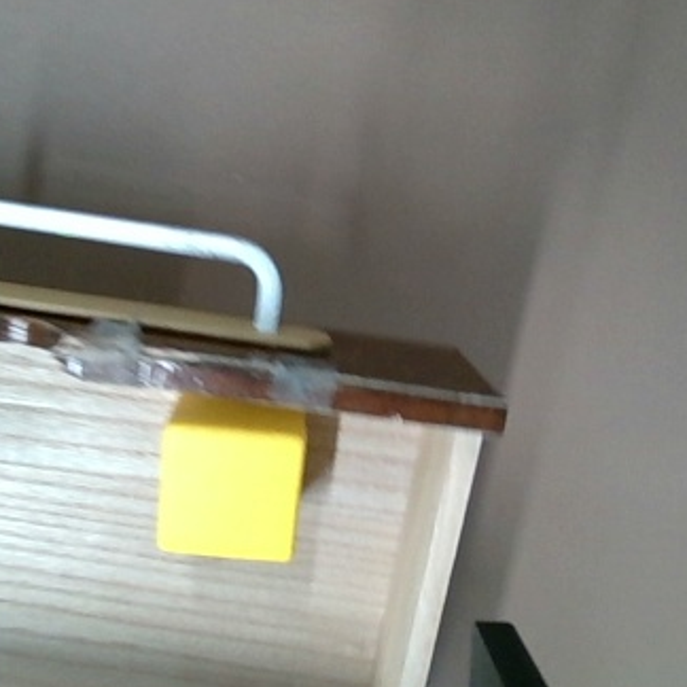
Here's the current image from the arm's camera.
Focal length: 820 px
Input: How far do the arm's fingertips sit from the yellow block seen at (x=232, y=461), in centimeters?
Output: 12
